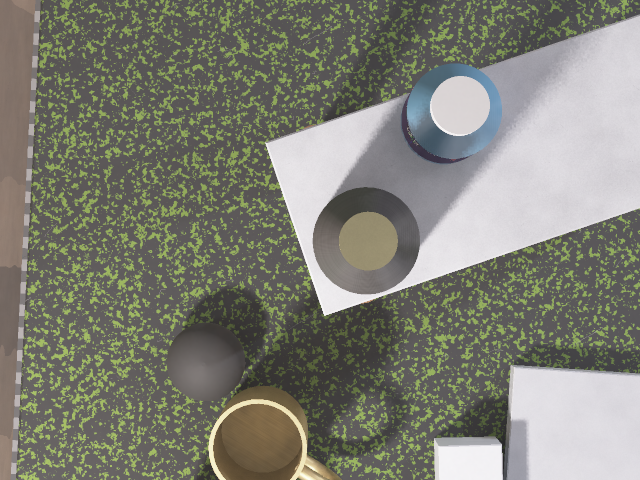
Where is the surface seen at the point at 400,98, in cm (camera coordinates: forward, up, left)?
(107.9, 8.3, -4.7)

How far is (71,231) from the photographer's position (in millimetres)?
1363

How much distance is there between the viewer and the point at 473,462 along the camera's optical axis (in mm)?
1310

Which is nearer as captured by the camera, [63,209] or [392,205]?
[392,205]

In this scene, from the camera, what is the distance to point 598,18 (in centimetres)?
136.3

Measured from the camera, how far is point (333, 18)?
4.471 ft

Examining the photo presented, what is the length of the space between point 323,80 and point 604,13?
0.21m

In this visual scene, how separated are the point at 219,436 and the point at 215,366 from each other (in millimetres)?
57

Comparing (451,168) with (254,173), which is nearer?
(451,168)

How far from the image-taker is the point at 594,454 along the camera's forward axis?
1338 millimetres

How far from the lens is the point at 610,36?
42.47 inches

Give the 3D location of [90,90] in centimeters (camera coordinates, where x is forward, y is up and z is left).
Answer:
(136.3, 11.0, 16.9)

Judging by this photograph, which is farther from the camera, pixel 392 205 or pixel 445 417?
pixel 445 417

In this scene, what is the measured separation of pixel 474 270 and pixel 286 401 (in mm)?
178

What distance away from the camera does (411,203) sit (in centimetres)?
107.9

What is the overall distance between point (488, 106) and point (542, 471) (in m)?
0.46

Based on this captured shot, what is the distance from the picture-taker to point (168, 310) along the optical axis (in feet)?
4.47
